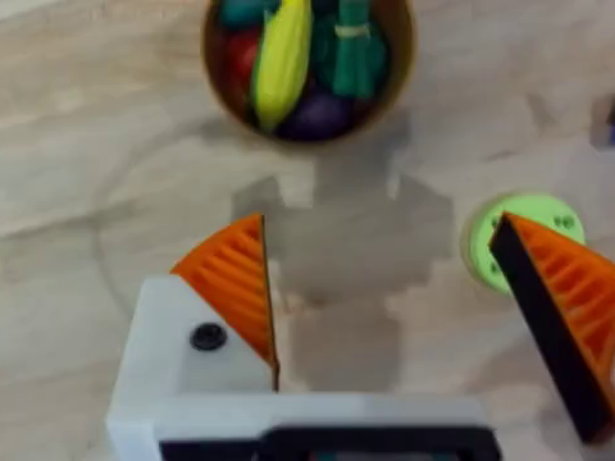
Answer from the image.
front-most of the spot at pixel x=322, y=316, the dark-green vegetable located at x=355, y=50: dark-green vegetable located at x=355, y=50
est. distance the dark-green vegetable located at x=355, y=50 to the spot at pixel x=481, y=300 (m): 0.238
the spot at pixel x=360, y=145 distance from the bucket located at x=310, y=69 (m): 0.093
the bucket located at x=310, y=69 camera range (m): 0.355
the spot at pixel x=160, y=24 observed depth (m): 0.418
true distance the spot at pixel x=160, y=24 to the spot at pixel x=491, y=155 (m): 0.319
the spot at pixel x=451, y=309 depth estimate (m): 0.422
